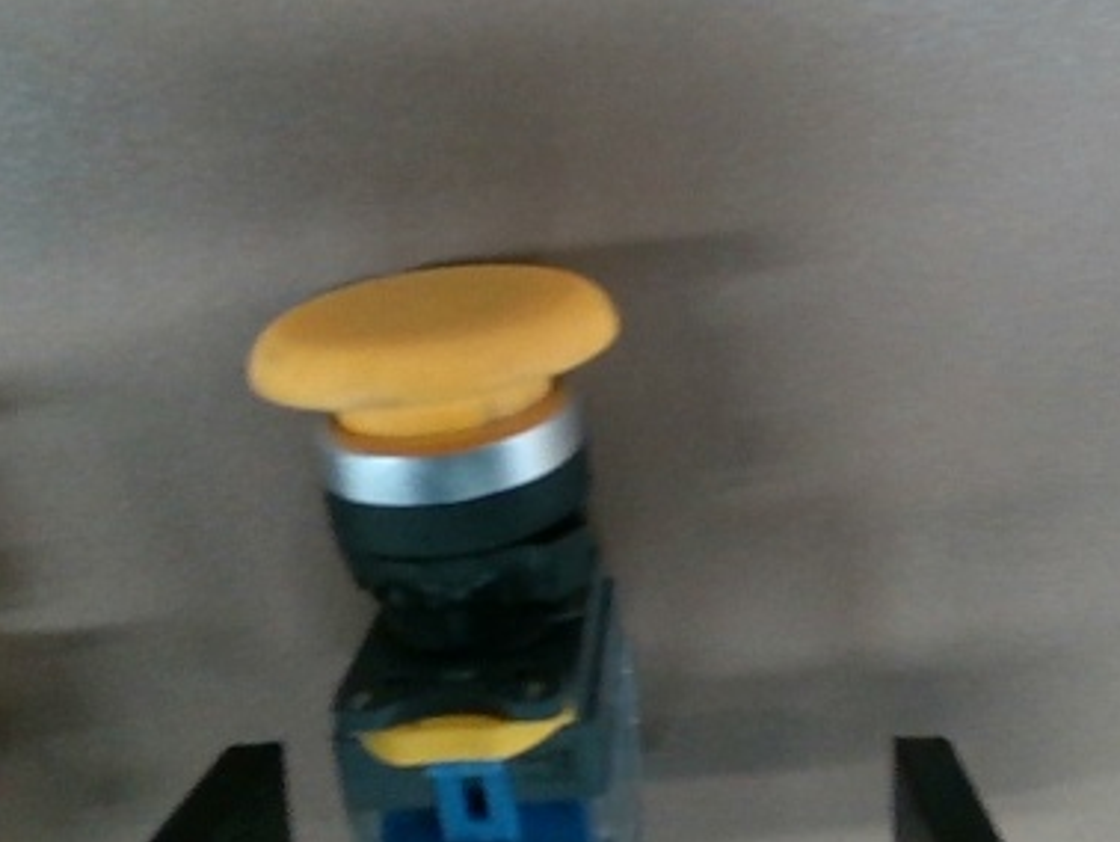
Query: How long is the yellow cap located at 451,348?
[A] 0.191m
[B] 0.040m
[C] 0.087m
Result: B
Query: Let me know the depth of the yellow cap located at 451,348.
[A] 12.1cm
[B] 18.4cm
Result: A
